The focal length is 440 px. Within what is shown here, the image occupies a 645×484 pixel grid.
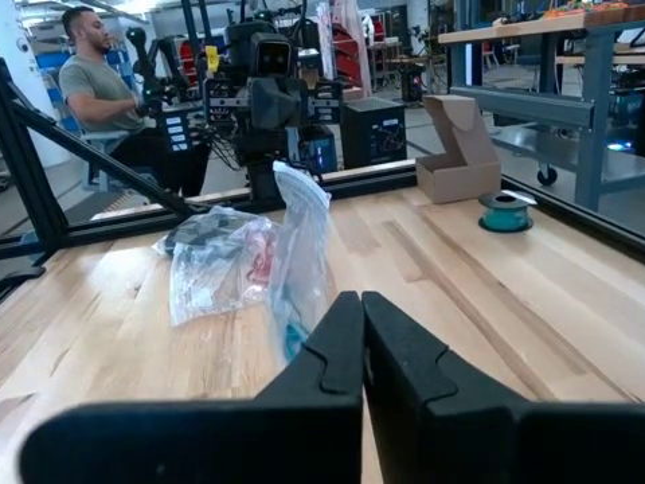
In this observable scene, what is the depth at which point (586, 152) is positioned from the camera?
1565mm

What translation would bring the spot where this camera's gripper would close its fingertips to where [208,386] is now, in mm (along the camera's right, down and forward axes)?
(-104, 100, 248)

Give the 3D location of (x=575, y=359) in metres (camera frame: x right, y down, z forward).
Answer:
(0.190, 0.088, 0.324)

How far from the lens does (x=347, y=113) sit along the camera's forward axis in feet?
7.50

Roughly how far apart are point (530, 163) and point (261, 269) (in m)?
2.97

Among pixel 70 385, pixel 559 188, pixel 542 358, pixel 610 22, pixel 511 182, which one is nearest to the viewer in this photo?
pixel 542 358

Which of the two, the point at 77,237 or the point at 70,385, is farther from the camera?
the point at 77,237

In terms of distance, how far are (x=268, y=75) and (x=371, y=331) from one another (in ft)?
1.73

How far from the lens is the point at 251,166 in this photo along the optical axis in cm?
72.1

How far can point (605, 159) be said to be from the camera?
6.036 feet

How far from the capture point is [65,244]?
2.365ft

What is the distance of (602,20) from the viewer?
4.499 feet

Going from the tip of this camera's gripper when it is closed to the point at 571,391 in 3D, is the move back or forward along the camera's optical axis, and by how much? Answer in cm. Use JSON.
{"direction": "forward", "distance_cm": 18.8}

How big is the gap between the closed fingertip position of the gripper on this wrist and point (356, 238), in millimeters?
485

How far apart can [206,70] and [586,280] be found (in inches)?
20.16

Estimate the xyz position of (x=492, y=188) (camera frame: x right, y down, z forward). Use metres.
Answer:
(0.259, -0.081, 0.661)

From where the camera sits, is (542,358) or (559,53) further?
(559,53)

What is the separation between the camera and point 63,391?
0.38m

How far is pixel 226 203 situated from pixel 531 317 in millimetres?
516

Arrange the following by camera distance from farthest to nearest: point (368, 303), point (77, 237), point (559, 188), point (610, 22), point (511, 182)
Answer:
1. point (559, 188)
2. point (610, 22)
3. point (77, 237)
4. point (511, 182)
5. point (368, 303)

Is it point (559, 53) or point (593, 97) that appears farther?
point (559, 53)

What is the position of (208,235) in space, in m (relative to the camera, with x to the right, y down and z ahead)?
(-0.158, -0.009, 0.610)

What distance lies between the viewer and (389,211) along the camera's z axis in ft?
2.19

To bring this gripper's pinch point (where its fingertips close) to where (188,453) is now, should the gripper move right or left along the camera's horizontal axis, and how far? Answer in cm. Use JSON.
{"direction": "left", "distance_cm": 2.3}

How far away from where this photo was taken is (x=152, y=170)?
2.32 m

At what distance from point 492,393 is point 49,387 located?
0.43 m

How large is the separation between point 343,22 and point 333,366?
4962 mm
